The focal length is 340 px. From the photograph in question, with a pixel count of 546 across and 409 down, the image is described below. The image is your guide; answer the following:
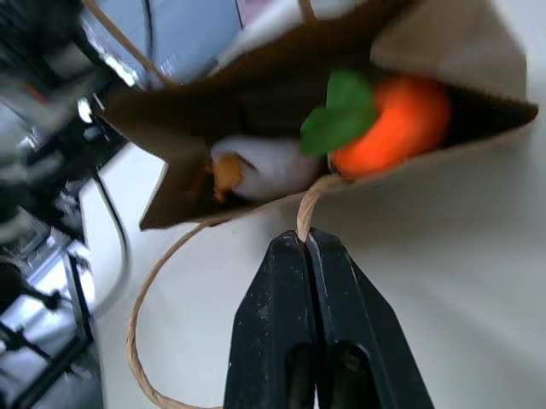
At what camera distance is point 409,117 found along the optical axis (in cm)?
14.9

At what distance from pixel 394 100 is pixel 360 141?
0.023 metres

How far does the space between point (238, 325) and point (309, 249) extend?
0.028 meters

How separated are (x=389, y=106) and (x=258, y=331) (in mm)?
127

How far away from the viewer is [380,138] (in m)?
0.154

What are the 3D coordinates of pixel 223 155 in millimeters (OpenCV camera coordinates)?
(-29, -31, 214)

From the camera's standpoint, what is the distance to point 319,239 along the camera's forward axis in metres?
0.084

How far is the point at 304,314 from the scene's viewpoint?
6.2cm

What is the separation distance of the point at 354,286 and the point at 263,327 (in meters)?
0.021

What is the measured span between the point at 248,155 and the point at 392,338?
163mm

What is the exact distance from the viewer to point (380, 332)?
2.38 inches

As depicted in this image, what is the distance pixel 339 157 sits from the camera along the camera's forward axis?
0.558 feet

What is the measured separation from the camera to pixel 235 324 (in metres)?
0.063

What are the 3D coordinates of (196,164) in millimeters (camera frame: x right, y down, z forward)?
(-51, -28, 237)

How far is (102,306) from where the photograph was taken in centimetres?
32.3

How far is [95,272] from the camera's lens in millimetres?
367

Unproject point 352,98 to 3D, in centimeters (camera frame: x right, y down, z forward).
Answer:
(3.9, -4.9, 15.6)
